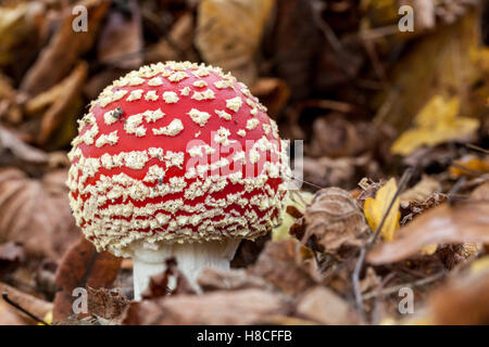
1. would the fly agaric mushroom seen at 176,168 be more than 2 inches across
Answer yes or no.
yes
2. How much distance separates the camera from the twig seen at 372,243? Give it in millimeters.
roughly 230 millimeters
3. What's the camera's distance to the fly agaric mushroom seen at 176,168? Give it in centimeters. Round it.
roughly 26 centimeters
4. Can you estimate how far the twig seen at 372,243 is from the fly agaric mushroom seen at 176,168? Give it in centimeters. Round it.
roughly 7 centimeters
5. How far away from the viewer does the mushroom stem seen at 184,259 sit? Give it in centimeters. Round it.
roughly 28 centimeters
